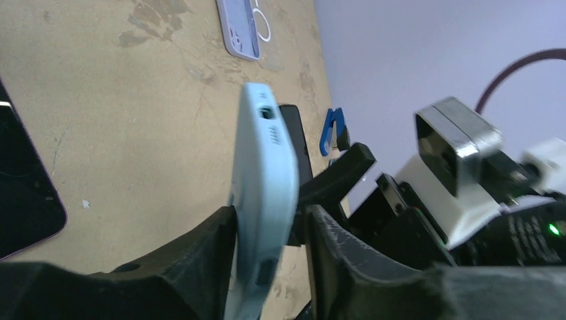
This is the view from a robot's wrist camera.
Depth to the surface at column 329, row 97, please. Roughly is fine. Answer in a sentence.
It's about 75 cm away.
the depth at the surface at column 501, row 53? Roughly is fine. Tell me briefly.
About 60 cm.
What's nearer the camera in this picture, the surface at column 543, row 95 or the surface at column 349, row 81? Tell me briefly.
The surface at column 543, row 95, it seems.
